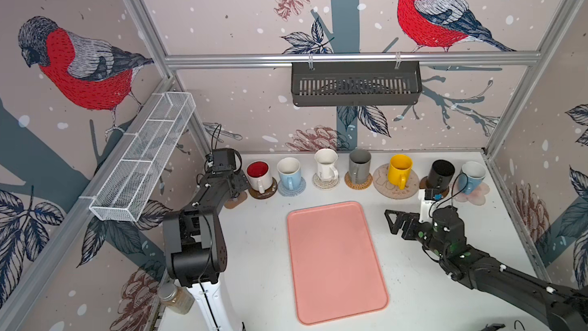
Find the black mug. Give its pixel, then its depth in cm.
(441, 173), 103.0 cm
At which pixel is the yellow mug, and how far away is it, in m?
(399, 171), 1.058 m
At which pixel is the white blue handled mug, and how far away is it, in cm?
(471, 176), 101.8 cm
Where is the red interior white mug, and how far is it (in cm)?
(260, 179), 104.3 cm
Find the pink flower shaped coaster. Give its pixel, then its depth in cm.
(478, 197), 107.9 cm
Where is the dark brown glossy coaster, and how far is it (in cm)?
(270, 193), 109.5 cm
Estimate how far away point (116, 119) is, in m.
0.78
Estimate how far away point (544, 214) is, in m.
0.95
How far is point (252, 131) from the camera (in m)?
1.19
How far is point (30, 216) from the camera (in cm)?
55.1
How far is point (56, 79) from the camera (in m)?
0.61
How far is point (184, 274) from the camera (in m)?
0.53
